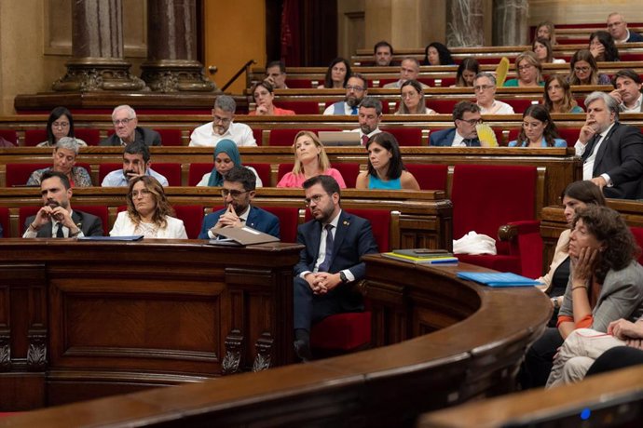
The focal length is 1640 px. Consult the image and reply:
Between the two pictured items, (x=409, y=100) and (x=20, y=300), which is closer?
(x=20, y=300)

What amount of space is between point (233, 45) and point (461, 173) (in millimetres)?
13034

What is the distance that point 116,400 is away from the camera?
9.26 ft

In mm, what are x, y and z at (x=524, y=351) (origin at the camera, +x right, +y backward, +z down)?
(479, -3885, 325)

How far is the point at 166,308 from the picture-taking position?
6.94 meters

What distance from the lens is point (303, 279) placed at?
7.31 meters

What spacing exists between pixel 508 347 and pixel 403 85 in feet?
27.9

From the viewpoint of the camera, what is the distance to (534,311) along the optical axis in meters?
4.21

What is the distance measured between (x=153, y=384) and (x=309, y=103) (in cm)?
762

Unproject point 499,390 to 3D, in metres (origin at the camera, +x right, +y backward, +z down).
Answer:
(0.40, -3.70, 0.40)

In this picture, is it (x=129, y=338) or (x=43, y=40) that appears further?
(x=43, y=40)

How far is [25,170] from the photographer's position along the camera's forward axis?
10120 mm

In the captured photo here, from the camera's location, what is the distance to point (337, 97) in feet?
46.6

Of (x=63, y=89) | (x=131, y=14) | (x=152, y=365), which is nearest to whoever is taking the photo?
(x=152, y=365)

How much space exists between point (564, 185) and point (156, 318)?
2.71 meters

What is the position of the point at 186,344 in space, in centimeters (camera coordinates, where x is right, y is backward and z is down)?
(-57, -691, 55)

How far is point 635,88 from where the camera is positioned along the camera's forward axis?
11.2m

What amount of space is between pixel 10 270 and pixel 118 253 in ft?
1.51

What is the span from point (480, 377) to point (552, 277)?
11.0ft

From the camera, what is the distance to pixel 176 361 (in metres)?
6.90

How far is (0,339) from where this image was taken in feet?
22.8

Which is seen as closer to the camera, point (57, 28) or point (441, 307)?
point (441, 307)

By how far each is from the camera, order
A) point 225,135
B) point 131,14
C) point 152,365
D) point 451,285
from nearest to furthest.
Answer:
point 451,285
point 152,365
point 225,135
point 131,14
